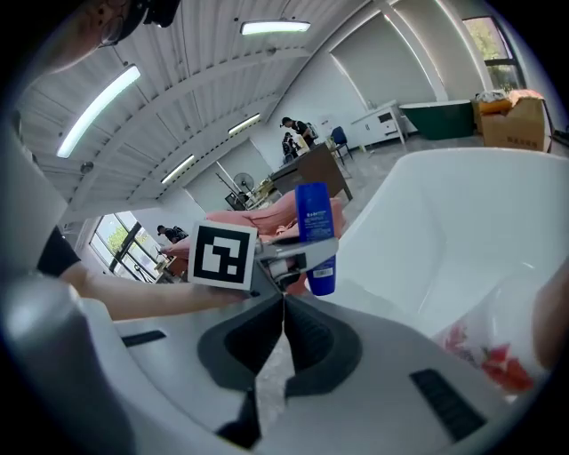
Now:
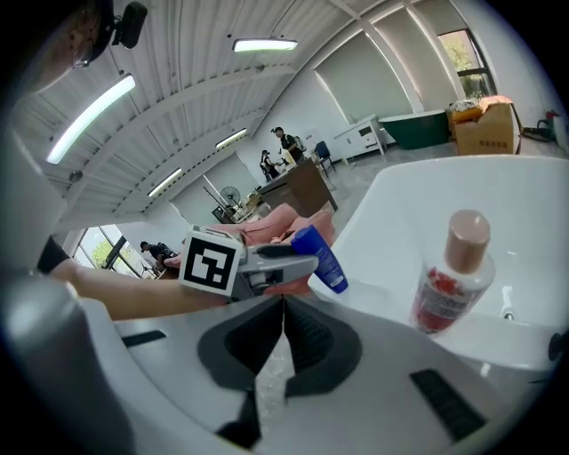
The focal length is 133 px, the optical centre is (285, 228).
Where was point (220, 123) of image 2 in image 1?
[232, 108]
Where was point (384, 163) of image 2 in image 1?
[404, 152]
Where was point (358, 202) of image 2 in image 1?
[375, 192]
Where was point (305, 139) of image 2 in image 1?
[320, 124]
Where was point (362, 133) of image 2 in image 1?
[381, 120]
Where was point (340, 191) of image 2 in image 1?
[356, 180]
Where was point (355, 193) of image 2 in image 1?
[371, 182]
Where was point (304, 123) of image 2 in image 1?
[320, 108]
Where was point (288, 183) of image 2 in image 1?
[299, 169]
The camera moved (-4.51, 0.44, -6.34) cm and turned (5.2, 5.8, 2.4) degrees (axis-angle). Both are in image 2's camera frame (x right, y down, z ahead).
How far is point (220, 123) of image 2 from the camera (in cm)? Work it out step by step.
Match in image 1: (232, 108)
Lens distortion: too large to triangulate
Depth by eye ≈ 310.6 cm
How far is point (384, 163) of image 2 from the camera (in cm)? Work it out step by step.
Match in image 1: (404, 152)
Lens distortion: too large to triangulate
Depth by eye ≈ 200.1 cm
